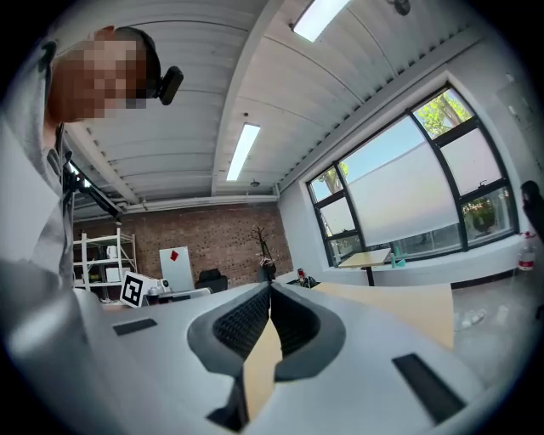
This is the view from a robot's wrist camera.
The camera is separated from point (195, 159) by 1.95 metres.
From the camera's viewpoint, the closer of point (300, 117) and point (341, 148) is point (300, 117).
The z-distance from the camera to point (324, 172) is 2.77 metres.
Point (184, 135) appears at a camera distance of 1.42 metres.
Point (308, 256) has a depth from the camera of 3.12 metres.
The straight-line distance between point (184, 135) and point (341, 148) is 2.60 metres.
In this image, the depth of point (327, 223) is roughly 2.94 metres.
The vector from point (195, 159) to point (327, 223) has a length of 3.08 metres.
